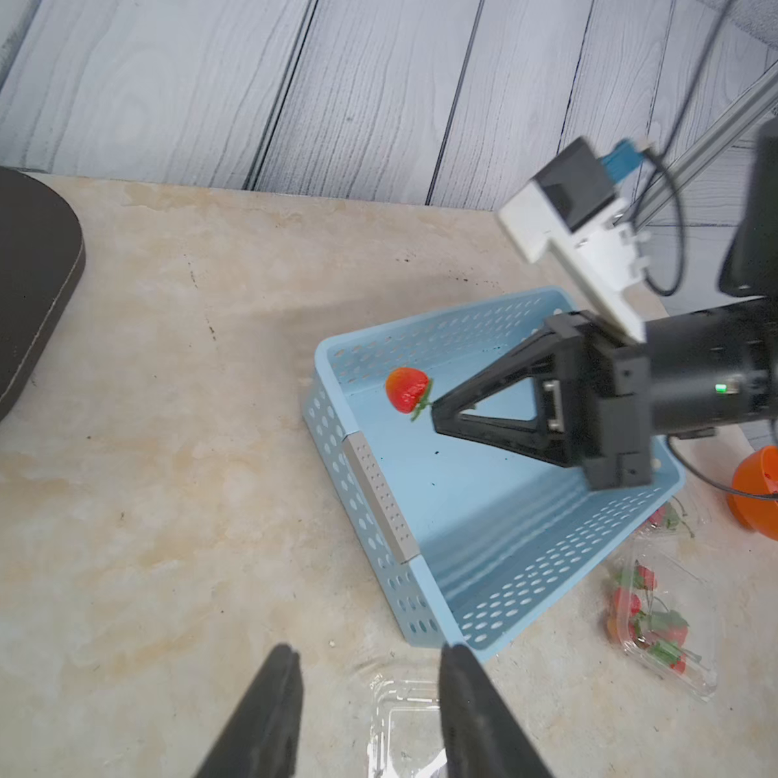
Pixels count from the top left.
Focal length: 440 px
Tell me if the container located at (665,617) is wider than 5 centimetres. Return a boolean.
true
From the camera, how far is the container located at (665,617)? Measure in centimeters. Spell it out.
thirty-nine centimetres
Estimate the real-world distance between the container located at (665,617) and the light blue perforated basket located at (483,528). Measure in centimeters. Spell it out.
nineteen centimetres
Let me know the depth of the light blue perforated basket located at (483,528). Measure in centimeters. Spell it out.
thirty-seven centimetres
